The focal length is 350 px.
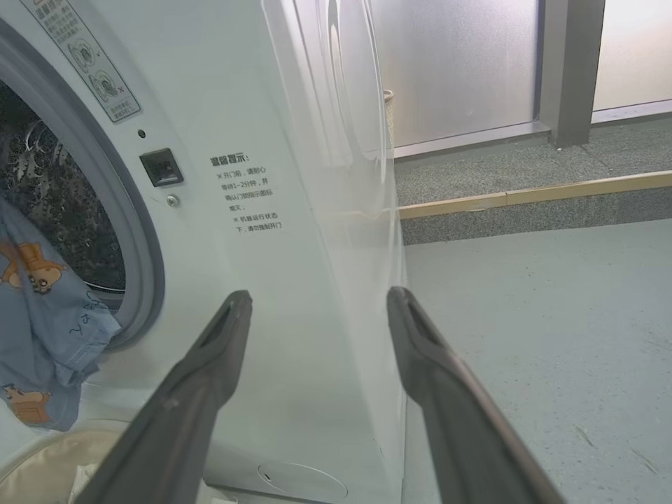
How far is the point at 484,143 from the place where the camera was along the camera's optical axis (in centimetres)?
108.3

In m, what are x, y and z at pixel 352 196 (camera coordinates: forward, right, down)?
(0.286, 0.013, -0.046)

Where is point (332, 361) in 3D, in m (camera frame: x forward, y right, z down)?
(0.268, -0.004, 0.085)

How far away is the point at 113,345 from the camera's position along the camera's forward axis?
35.6cm

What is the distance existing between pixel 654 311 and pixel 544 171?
431 mm

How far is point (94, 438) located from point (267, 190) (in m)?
0.458

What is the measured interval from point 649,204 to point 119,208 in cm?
107.5

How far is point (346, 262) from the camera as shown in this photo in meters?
0.254

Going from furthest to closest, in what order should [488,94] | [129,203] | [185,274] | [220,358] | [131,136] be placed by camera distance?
[488,94] → [185,274] → [129,203] → [131,136] → [220,358]

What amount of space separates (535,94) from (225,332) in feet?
4.263

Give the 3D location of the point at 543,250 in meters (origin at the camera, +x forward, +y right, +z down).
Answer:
(0.845, 0.494, -0.002)

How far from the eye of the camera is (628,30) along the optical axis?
94.7 cm

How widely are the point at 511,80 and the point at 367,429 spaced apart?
1147 mm

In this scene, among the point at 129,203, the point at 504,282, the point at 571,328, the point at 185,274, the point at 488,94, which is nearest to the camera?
the point at 129,203

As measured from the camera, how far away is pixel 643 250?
768 millimetres

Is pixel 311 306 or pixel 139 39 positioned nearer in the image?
pixel 139 39

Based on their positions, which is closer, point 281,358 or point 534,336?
point 281,358

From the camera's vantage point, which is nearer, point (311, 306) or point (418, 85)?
point (311, 306)

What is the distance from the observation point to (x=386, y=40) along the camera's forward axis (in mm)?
1032

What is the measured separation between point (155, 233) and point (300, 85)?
6.21 inches

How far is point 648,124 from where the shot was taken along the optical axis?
1.012 metres

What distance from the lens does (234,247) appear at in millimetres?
220

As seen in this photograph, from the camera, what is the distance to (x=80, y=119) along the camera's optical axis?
208mm
